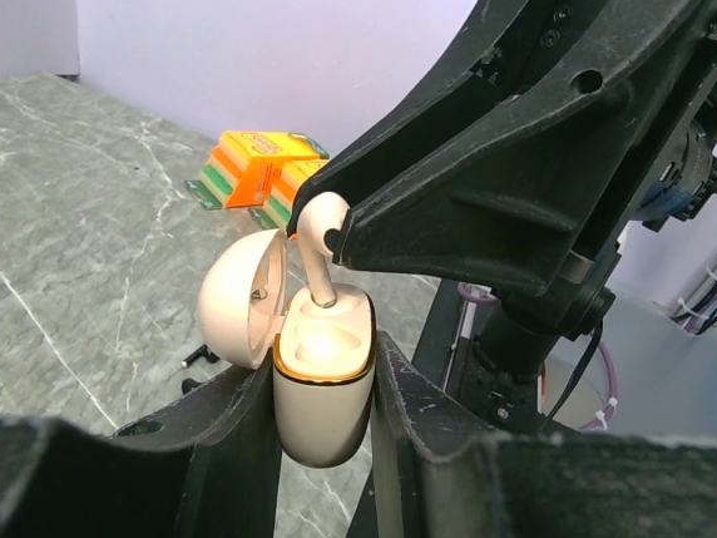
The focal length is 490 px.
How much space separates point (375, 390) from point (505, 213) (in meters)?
0.067

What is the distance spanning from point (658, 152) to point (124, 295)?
0.404 meters

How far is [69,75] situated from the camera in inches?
32.07

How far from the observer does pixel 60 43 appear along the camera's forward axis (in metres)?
0.774

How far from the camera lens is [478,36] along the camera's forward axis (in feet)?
0.510

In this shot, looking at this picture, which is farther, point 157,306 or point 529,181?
point 157,306

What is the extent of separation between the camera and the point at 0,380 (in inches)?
12.68

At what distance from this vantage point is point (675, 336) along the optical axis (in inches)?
25.11

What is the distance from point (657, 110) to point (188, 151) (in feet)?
2.111

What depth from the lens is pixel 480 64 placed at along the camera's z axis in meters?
0.152

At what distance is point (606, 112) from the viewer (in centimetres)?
14.1

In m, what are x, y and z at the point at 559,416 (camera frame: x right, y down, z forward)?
(0.185, 0.136, 0.448)

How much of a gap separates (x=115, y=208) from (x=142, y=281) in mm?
130

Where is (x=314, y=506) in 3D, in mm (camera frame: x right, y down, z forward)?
(-29, 154, 312)

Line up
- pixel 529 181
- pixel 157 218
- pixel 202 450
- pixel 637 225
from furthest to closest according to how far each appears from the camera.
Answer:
pixel 637 225
pixel 157 218
pixel 529 181
pixel 202 450

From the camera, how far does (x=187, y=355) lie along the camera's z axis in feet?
1.264

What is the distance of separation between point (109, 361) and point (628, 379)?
513 mm

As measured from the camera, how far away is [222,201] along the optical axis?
588 mm

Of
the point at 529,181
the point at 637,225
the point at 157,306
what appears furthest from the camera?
the point at 637,225

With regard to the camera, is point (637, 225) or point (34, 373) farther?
point (637, 225)

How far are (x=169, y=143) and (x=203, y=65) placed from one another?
146mm

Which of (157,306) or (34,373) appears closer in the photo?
(34,373)

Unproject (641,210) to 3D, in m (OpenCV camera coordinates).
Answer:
(0.123, -0.026, 0.215)
